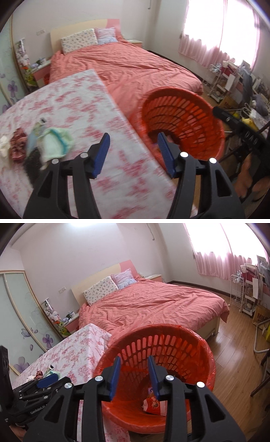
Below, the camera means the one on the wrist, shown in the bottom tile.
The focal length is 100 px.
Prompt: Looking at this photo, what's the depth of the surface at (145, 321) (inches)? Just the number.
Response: 30

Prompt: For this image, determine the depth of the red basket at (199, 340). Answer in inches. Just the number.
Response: 8

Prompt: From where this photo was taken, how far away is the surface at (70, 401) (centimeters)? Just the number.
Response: 5

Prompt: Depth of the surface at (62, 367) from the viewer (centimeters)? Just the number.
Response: 29

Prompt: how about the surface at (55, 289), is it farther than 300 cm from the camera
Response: no

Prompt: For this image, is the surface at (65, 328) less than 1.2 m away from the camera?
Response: no

